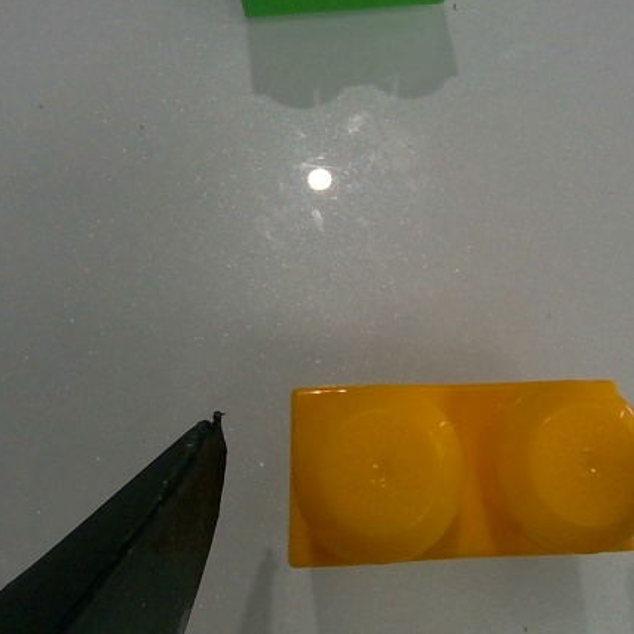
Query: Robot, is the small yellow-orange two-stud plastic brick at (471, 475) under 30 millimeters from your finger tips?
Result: Yep
